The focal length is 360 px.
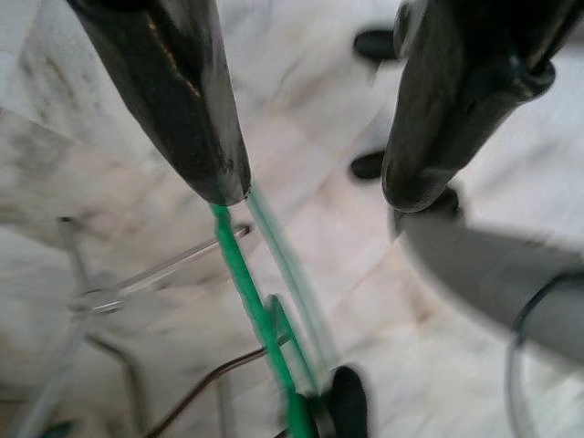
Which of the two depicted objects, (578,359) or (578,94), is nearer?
(578,359)

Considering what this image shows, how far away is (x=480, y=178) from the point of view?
82.0 cm

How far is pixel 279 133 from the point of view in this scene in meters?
0.781

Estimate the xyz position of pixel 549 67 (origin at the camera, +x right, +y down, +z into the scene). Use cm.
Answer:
(5.3, -3.3, 7.3)

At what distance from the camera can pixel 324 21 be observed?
68.9cm

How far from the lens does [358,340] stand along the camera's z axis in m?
1.026

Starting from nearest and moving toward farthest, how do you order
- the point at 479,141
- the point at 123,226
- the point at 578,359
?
the point at 479,141
the point at 578,359
the point at 123,226

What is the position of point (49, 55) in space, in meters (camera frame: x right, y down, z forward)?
(-0.486, -0.346, 0.725)

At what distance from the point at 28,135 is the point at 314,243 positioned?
0.700 m

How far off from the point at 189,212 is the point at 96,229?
9.82 inches

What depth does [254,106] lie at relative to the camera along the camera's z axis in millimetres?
757

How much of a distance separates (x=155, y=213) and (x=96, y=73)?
1.066 feet

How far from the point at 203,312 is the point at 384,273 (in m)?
0.491

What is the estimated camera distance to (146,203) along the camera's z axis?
0.875m

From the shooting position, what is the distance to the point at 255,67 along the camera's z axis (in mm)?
726

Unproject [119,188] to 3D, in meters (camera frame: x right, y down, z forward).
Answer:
(-0.411, -0.091, 0.864)

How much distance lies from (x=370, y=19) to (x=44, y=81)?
67.5 cm

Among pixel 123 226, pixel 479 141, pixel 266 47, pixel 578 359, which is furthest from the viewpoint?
pixel 123 226

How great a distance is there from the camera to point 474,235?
1.150 feet

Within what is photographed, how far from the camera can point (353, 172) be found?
31.91 inches

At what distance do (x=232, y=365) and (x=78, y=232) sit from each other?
0.513m

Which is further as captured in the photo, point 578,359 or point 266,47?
point 266,47
